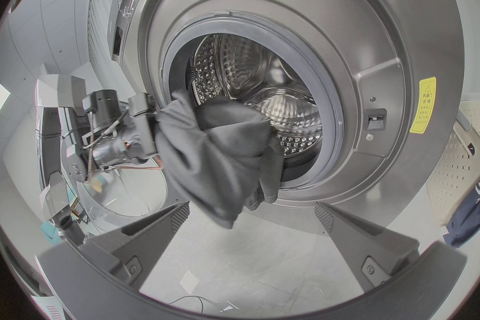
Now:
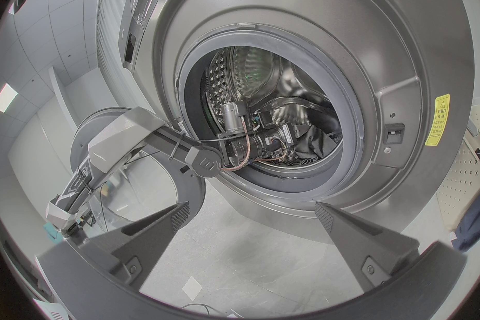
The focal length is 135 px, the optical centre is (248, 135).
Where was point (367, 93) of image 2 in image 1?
[344, 76]
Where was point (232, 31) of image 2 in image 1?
[210, 19]
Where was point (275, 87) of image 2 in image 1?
[263, 78]
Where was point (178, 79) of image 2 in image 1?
[162, 68]
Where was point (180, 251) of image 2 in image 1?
[173, 243]
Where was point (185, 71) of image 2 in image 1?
[168, 59]
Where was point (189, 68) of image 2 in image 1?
[172, 56]
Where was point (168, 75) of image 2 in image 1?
[153, 65]
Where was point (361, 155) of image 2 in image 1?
[341, 142]
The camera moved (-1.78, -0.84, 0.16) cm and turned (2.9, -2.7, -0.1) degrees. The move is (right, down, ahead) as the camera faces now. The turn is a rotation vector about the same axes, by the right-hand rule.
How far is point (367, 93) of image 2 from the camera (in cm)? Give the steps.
In image 1: (344, 76)
Lens distortion: too large to triangulate
Depth ≈ 9.2 cm
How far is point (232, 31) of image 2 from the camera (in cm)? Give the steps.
In image 1: (210, 19)
Lens distortion: too large to triangulate
Depth ≈ 11.5 cm
